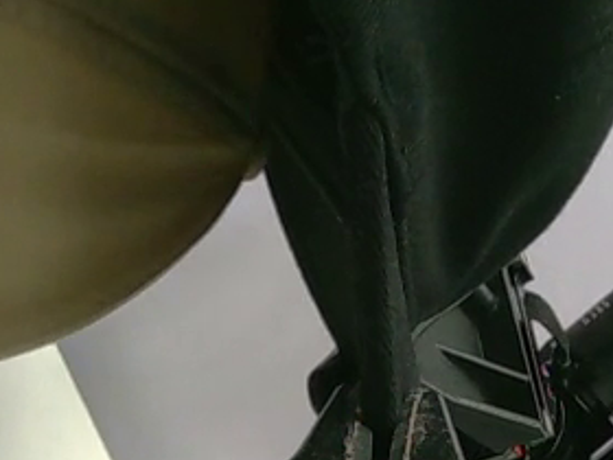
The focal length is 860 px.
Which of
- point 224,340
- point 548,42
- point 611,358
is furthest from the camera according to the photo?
point 224,340

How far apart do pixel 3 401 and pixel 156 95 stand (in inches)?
15.30

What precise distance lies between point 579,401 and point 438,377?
0.146m

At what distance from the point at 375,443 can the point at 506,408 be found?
0.667 feet

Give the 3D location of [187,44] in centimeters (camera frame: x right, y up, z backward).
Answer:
(-2.2, 3.5, -17.3)

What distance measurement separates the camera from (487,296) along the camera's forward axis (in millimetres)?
338

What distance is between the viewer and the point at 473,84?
15.4 centimetres

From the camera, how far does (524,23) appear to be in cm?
15.1

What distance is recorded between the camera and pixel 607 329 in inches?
15.50

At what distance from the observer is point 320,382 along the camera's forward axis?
0.283m

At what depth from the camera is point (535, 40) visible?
15.2 centimetres

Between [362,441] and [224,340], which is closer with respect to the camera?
[362,441]

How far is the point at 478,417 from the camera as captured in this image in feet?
0.951

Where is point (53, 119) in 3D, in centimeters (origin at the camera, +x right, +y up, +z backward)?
(-4.3, 1.9, -15.8)

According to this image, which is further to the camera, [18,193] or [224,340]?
[224,340]

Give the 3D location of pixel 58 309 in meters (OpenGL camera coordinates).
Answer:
(-0.050, -0.017, -0.181)

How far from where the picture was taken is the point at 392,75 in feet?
0.442

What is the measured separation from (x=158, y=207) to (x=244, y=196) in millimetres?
439

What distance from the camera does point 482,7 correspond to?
0.149m

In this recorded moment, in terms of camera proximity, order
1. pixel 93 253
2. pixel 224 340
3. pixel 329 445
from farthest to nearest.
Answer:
pixel 224 340, pixel 93 253, pixel 329 445

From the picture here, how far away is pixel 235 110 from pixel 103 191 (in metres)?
0.034

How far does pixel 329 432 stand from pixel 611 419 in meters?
0.319
